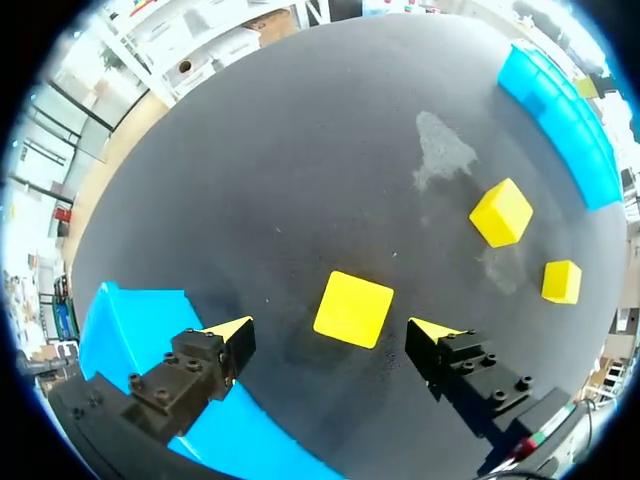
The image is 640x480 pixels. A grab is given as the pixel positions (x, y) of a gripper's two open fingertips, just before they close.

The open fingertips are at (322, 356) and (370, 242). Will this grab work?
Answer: Yes

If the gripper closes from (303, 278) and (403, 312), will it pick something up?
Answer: Yes

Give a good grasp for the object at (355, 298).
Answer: [[307, 289], [395, 317]]

